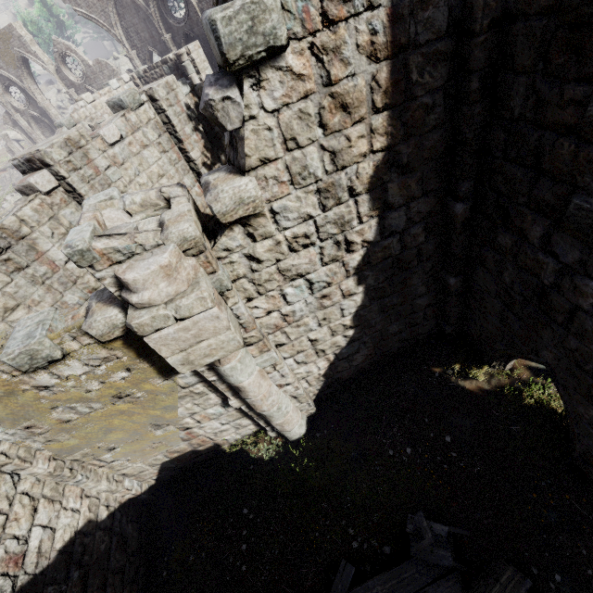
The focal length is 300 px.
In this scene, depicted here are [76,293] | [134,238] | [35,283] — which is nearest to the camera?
[134,238]

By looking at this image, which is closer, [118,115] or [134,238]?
[134,238]

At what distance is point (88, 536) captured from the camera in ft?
20.2

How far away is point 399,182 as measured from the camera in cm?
432

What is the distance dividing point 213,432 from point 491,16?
27.8 ft

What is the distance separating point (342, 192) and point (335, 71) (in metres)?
1.37

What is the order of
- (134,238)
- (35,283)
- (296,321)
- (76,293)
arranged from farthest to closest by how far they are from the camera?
1. (76,293)
2. (35,283)
3. (296,321)
4. (134,238)

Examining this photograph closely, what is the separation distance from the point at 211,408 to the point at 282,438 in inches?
86.1

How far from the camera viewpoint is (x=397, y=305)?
244 inches

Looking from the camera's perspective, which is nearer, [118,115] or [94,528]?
[94,528]

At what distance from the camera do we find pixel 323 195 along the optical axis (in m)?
4.08

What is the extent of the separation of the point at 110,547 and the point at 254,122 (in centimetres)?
885

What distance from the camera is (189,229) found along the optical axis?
11.3ft

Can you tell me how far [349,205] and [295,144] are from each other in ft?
3.96

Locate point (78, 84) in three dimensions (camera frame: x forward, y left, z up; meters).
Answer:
(26.94, 19.82, 19.24)

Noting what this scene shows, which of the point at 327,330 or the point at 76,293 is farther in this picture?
the point at 76,293

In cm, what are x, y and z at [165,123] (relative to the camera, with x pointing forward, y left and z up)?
(983, 435, 573)

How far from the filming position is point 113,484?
696 centimetres

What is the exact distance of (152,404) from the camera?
19.1 feet

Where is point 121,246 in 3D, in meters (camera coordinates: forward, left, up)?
(3.38, 1.99, 0.56)

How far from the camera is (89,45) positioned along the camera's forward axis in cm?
6475

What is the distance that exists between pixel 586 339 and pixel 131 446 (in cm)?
834

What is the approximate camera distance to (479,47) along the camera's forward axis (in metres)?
3.24
